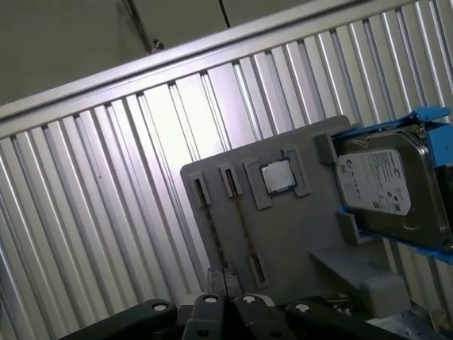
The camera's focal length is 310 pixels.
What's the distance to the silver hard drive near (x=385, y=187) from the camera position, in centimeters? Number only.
27.4
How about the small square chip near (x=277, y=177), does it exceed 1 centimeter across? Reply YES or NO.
YES.
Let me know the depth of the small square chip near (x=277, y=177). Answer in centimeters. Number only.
35.4
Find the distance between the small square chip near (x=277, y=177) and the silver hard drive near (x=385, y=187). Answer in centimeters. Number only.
11.1
